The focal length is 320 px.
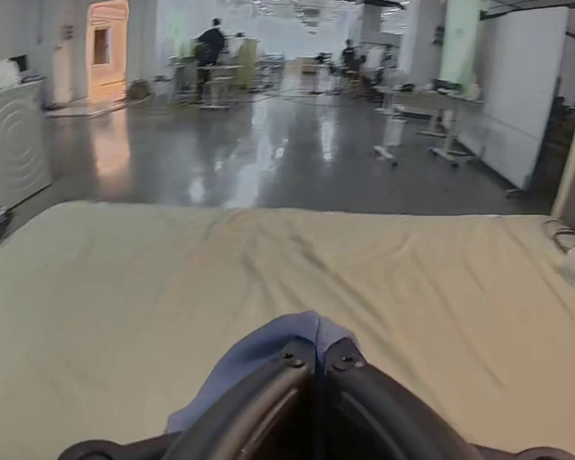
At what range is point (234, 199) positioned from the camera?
2.279m

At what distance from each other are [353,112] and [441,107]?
2.577 m

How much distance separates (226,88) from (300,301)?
19.764ft

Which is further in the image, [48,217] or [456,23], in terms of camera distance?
[456,23]

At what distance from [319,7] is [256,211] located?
6792mm

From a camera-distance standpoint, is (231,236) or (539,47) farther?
(539,47)

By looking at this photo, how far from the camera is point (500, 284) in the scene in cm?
69.5

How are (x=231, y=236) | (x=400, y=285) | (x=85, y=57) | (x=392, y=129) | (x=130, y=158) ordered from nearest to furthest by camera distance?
(x=400, y=285) < (x=231, y=236) < (x=130, y=158) < (x=392, y=129) < (x=85, y=57)

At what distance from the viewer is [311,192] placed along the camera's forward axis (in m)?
2.429

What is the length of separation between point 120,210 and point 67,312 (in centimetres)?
48.1

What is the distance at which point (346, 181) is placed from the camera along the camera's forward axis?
2648 millimetres

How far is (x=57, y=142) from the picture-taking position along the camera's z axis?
11.608 ft

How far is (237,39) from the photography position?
600.0 cm

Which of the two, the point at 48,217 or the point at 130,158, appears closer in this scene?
the point at 48,217

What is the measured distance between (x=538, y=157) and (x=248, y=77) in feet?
18.192

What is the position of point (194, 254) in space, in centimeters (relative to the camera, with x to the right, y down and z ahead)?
(-23.7, 6.3, 80.5)

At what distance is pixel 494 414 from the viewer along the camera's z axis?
1.330 feet

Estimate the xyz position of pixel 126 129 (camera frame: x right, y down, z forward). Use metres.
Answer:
(-2.245, -1.309, 4.007)

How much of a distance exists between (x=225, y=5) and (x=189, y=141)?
461.4 cm

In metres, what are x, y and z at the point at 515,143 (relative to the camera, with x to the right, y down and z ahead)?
(2.252, -0.828, 2.585)

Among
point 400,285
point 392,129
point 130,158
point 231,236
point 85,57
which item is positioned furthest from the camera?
point 85,57

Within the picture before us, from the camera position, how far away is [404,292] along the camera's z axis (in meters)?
0.691

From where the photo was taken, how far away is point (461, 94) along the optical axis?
3143mm
